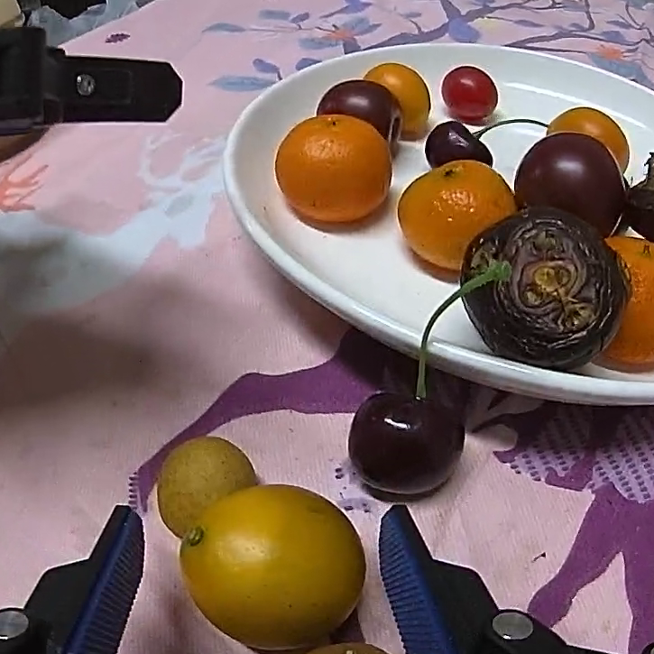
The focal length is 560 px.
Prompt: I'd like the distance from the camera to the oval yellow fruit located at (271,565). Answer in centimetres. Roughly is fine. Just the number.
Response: 10

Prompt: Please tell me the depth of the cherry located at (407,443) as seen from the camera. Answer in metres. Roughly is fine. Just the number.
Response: 0.13

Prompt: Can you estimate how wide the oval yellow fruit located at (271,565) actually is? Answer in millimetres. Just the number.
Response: 37

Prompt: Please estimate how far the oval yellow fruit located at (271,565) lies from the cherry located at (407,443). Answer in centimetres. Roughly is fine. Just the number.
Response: 5

